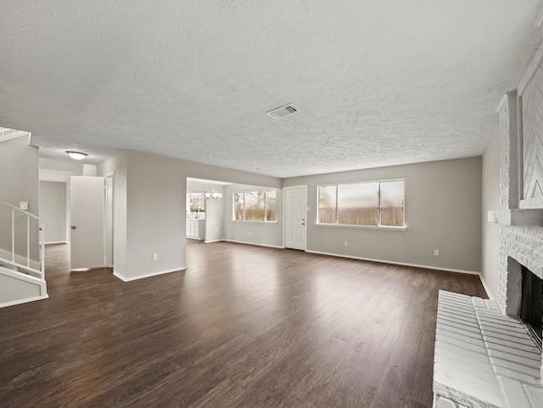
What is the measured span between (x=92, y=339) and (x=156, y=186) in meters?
2.97

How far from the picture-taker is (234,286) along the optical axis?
13.4ft

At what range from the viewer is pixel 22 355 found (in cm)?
223

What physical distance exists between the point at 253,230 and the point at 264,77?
286 inches

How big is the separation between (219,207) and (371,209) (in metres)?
6.05

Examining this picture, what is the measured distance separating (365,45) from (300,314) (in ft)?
9.30

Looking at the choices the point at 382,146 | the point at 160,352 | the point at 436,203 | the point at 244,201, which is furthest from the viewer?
the point at 244,201

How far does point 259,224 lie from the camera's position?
8.75 meters

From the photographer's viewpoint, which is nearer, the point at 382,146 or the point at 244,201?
the point at 382,146

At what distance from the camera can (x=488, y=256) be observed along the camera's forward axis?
3666 mm

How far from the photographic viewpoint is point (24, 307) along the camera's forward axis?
10.9 ft

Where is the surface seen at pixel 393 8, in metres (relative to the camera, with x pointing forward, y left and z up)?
(1.24, -0.66, 1.05)

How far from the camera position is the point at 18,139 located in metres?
4.35

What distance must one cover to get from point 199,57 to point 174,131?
1867mm

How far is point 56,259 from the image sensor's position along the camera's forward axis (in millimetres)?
6399

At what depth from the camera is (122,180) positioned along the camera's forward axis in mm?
4660

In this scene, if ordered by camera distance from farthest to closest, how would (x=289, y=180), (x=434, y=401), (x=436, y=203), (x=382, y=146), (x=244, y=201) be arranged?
1. (x=244, y=201)
2. (x=289, y=180)
3. (x=436, y=203)
4. (x=382, y=146)
5. (x=434, y=401)

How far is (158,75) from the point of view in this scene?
195 cm

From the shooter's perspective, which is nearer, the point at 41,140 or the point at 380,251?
the point at 41,140

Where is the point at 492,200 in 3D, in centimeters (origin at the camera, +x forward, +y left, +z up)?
(321, -316, 5)

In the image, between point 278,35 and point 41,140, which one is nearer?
point 278,35

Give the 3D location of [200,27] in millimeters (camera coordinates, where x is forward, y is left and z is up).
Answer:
(1427, 413, 1047)

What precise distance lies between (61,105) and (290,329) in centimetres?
344
